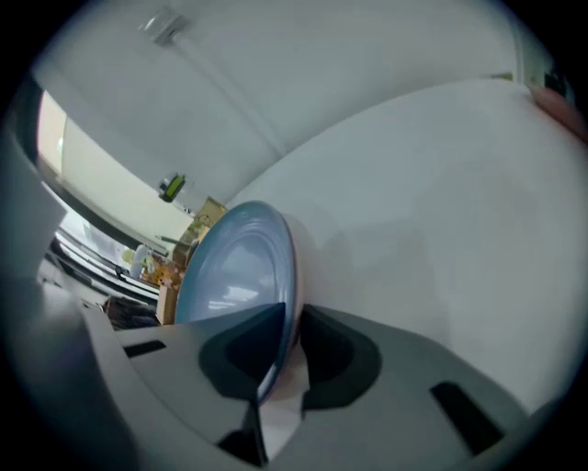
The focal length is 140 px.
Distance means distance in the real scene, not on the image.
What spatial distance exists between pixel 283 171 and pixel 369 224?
225 millimetres

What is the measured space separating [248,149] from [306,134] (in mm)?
165

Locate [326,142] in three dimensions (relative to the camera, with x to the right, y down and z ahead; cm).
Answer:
(6.4, -19.2, 24.7)

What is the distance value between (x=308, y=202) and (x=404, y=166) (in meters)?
0.139

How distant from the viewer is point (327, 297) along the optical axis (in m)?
0.128

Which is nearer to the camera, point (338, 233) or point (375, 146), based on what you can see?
point (338, 233)

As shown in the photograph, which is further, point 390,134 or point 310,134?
point 310,134

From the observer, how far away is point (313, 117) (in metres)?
0.299

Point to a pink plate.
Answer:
[561,100]

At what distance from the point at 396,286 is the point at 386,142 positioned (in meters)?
0.205

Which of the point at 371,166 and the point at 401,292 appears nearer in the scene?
the point at 401,292

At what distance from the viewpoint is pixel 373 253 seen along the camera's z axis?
0.121 m

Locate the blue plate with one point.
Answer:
(233,268)

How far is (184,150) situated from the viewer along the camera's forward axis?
0.925 ft

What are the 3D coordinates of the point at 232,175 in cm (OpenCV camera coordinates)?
(-18.7, -18.3, 37.5)

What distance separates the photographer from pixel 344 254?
0.454ft

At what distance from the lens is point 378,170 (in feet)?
0.504

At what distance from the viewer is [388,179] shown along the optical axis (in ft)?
0.464

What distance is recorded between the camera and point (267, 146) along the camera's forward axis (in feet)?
1.114
